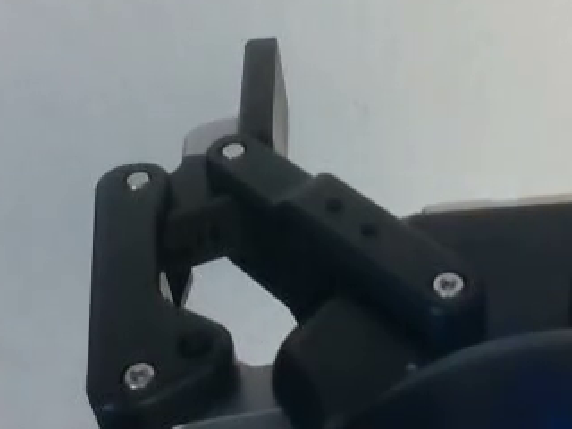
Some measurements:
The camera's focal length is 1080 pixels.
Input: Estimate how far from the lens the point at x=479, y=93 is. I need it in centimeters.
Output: 53.0cm
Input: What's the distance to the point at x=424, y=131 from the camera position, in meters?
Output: 0.547m
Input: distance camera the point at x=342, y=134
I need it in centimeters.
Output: 55.2cm
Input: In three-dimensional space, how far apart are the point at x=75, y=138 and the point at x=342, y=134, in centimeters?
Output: 13.8cm
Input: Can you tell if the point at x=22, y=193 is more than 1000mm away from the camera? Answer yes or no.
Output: no
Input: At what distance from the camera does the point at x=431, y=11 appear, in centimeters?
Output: 50.2cm
